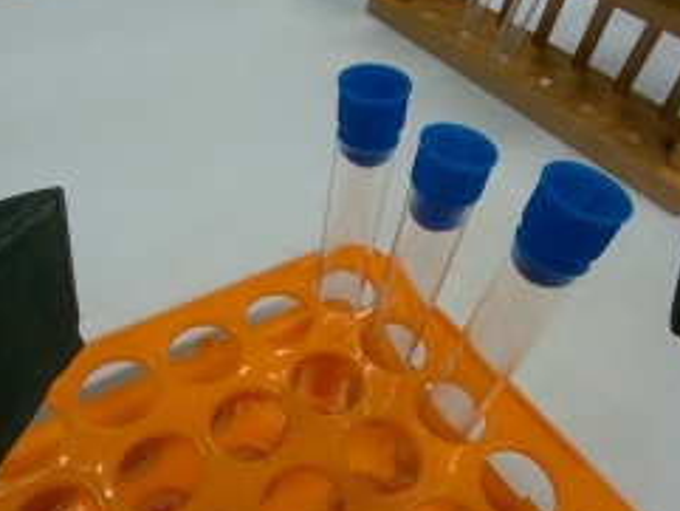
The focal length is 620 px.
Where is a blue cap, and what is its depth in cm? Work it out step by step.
Location: (579, 207)
Edge pixels: (546, 278), (596, 171)
Size in the image = √((596 - 546)² + (278 - 171)²) = 118 px
Physical size ≈ 2.1 cm
Distance = focal length · physical size / size in the image = 620 · 2.1 / 118 = 11.0 cm
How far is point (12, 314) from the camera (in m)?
0.071
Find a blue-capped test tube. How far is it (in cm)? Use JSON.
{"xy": [455, 153], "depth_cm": 12.4}
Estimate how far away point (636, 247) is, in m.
0.283
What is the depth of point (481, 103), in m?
0.360
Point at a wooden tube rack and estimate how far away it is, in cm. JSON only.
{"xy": [658, 151], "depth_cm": 32.1}
